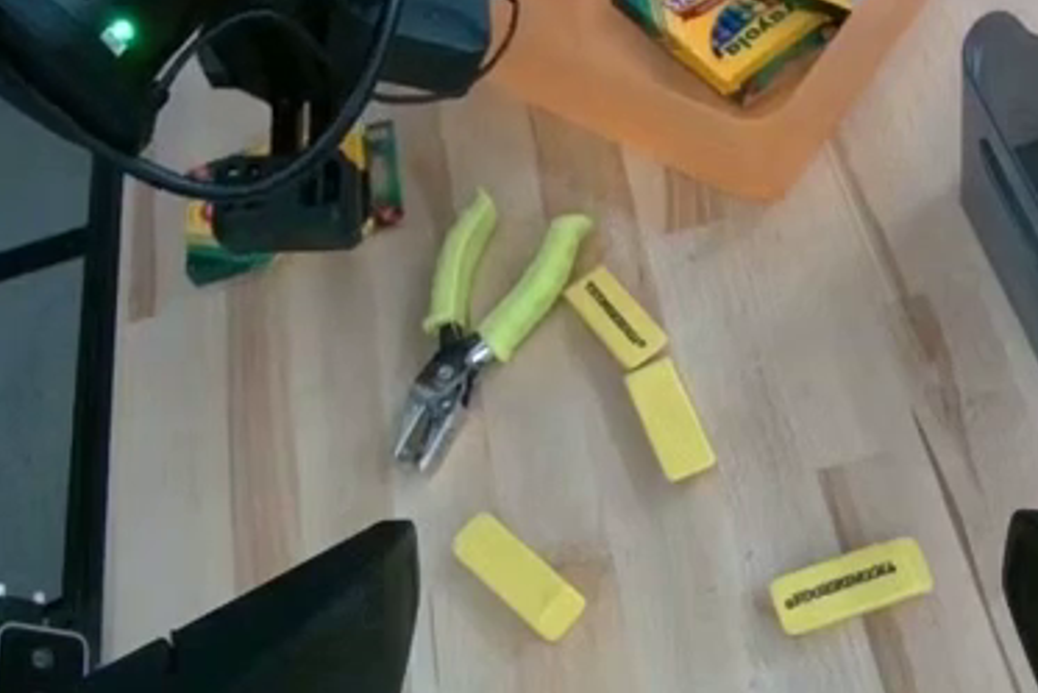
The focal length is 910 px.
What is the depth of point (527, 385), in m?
0.401
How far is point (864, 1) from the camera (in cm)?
41.6
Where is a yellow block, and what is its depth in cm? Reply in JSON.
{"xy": [877, 574], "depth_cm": 33.3}
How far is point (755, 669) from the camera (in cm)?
33.8
